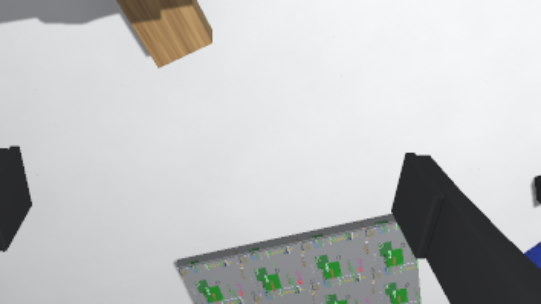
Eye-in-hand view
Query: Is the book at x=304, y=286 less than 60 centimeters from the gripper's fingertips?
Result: yes
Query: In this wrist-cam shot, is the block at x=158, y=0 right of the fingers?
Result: no
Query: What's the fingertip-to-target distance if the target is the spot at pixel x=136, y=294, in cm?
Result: about 37.3 centimeters
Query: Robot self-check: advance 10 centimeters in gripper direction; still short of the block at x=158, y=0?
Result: yes
